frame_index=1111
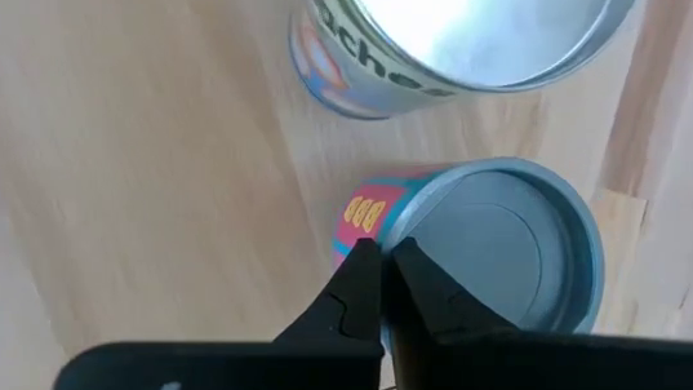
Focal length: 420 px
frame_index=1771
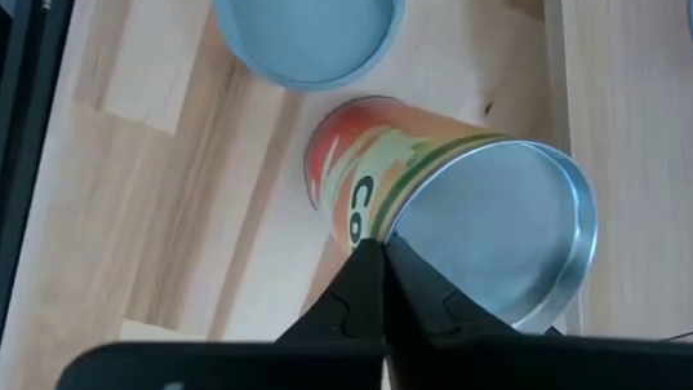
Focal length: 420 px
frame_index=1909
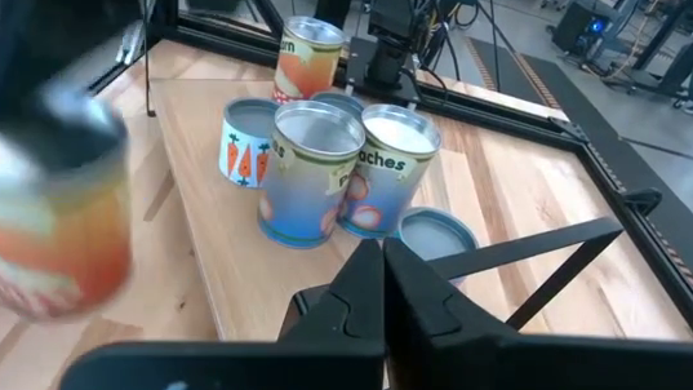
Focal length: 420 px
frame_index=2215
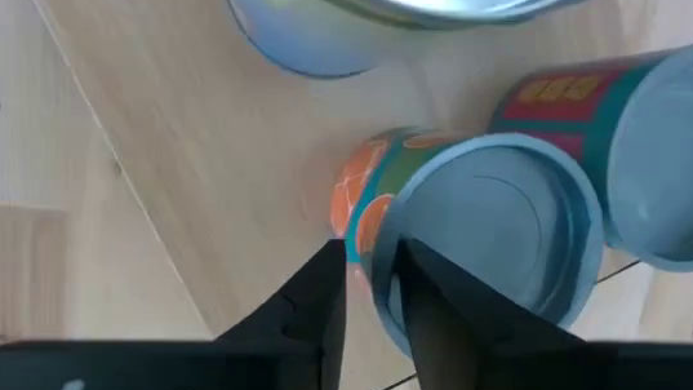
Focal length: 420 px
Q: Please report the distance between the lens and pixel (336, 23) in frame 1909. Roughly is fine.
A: Approximately 41 in.
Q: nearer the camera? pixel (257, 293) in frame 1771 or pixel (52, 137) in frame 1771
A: Pixel (52, 137) in frame 1771.
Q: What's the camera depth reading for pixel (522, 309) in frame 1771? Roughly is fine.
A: Approximately 5 in.
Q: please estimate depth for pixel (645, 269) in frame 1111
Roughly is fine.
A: Approximately 10 in.
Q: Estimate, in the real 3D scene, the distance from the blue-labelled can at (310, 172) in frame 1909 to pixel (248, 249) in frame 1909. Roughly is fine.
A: Approximately 3 in.
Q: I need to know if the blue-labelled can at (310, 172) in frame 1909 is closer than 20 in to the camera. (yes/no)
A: Yes.
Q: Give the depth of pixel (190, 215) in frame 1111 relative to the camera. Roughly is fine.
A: Approximately 6 in.
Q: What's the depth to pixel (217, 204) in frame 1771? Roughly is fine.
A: Approximately 8 in.
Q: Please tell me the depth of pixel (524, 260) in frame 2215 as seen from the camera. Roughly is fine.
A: Approximately 4 in.
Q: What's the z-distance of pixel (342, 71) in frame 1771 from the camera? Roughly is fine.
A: Approximately 6 in.
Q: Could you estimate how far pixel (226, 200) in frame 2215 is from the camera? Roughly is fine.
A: Approximately 5 in.
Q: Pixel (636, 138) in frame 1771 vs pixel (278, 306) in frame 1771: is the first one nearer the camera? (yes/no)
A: Yes.
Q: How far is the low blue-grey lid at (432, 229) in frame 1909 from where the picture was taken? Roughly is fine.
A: Approximately 13 in.
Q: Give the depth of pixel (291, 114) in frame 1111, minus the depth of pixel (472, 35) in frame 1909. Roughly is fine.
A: -157 in.
